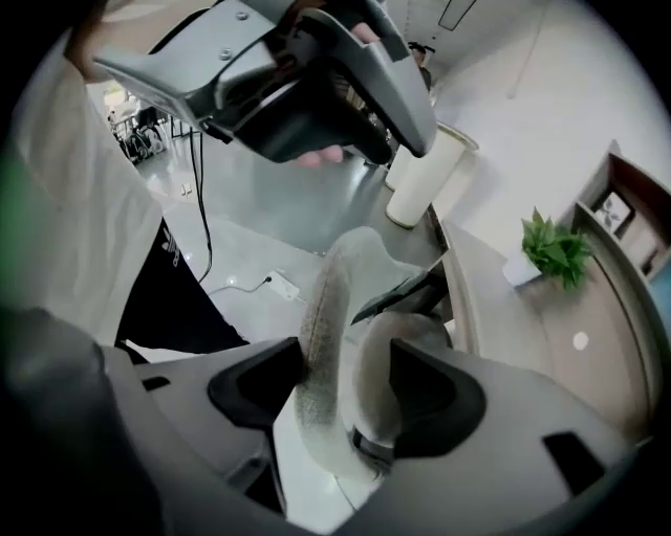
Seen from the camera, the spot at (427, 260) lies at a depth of 1.007 metres.
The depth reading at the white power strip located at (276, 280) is 0.906 metres.
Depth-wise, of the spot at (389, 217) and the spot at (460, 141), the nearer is the spot at (460, 141).
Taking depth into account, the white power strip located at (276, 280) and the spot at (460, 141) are 1.379 metres apart.
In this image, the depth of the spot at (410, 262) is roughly 0.948 metres.
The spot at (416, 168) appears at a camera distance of 0.891 metres.
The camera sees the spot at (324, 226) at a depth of 0.958 metres.
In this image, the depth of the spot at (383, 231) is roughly 1.072 metres.
